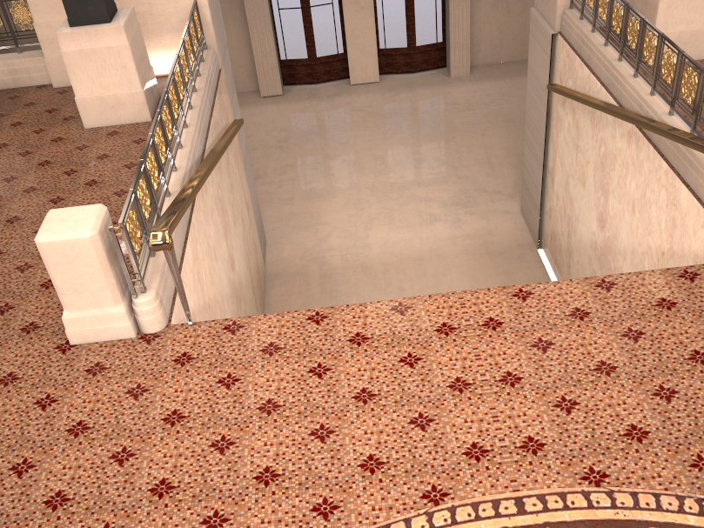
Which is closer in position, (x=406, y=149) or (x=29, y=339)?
(x=29, y=339)

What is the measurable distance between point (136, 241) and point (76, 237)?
47cm

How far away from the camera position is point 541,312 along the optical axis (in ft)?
16.3

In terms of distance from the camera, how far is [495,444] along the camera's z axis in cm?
406

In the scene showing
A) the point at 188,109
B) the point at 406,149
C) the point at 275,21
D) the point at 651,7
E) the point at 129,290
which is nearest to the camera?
the point at 129,290

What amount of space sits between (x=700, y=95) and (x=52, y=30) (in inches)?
270

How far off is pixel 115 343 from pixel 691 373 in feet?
12.0

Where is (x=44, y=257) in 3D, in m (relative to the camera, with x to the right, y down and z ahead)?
(-1.90, -0.04, 4.84)

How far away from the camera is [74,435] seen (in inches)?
175

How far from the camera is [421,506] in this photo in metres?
3.76

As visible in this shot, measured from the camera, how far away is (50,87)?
9.42 metres

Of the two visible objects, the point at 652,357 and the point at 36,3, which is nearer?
the point at 652,357

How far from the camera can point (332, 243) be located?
11.6 m

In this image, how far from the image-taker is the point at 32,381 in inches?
193

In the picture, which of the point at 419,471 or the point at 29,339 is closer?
the point at 419,471

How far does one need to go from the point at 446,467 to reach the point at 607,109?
176 inches

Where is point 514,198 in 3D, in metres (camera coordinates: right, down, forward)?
(2.56, -1.01, 12.22)

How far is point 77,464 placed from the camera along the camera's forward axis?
425 centimetres

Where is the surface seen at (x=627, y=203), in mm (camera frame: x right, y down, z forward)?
(2658, -581, 7440)

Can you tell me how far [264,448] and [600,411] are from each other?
1.89 meters

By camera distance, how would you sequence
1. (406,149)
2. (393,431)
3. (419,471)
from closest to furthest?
(419,471), (393,431), (406,149)

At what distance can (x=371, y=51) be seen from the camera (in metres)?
16.4

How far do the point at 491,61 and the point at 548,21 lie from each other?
7.64 meters
